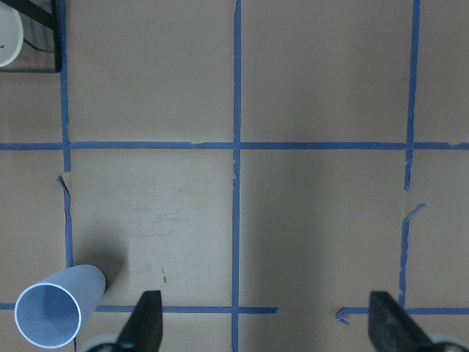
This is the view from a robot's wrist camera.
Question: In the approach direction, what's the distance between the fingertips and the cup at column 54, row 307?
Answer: Roughly 10.7 inches ahead of the tips.

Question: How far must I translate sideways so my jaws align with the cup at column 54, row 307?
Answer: 10.1 inches to the left or so.

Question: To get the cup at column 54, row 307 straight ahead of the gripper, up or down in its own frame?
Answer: The gripper should go down.

